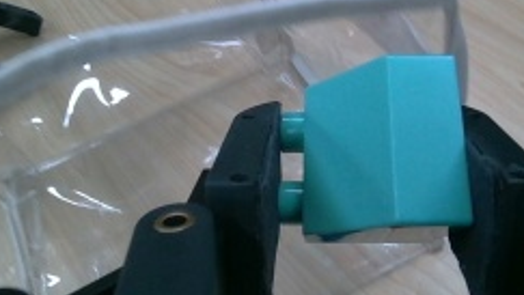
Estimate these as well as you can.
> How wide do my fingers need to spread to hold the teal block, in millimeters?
32
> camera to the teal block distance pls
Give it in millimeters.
86
